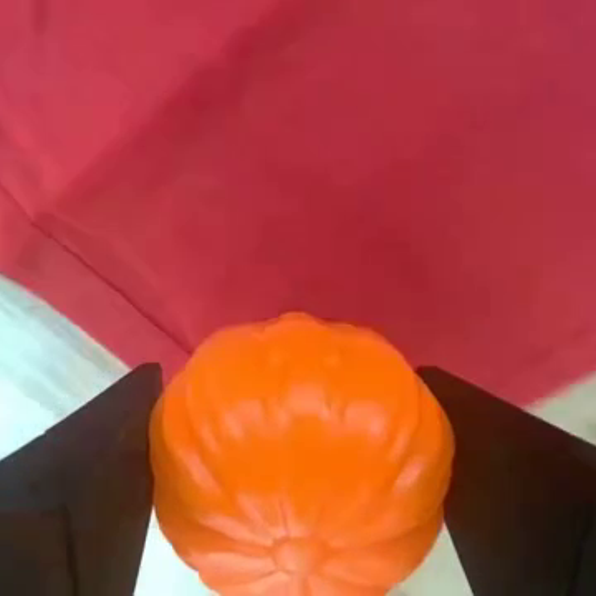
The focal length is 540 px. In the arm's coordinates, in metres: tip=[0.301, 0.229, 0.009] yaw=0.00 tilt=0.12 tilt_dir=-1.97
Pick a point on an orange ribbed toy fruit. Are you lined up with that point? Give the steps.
Orange ribbed toy fruit: pixel (302, 447)
Spot straight below the gripper: (302, 386)
Offset right in the picture ≈ -0.002 m
Offset up in the picture ≈ 0.010 m (measured in the arm's xy plane; from this camera angle, the point appears below the landing spot)
Picture right, in the arm's axes = (cos(yaw), sin(yaw)) = (cos(0.00), sin(0.00)) = (1.000, 0.000)
Picture up, in the arm's axes = (-sin(yaw), cos(yaw)) = (0.000, 1.000)
Move = offset right · picture right + offset up · picture up = -0.002 · (1.000, 0.000) + 0.010 · (0.000, 1.000) = (-0.002, 0.010) m
Target = tip + move = (0.301, 0.229) + (-0.002, 0.010) = (0.299, 0.239) m
Distance to move = √((-0.002)² + 0.010²) = 0.010 m
Lined up (within 0.02 m)? 0.010 < 0.02, so yes
